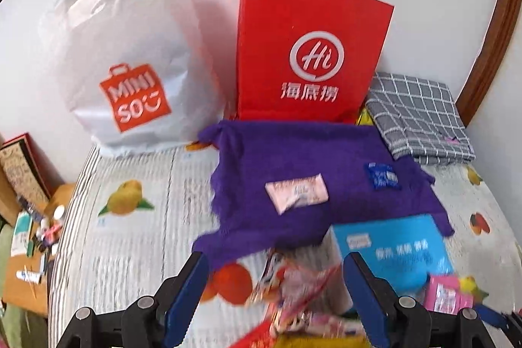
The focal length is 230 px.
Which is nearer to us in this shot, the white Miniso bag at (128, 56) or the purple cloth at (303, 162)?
That would be the white Miniso bag.
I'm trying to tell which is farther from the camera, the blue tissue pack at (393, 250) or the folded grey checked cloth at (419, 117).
The folded grey checked cloth is farther.
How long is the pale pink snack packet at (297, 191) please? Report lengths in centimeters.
Probably 7.8cm.
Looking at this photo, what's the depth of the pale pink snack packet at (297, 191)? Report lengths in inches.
Looks like 12.0in.
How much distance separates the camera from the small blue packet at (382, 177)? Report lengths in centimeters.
Roughly 35.3cm.
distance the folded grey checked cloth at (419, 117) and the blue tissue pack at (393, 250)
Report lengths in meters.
About 0.382m, straight-line.
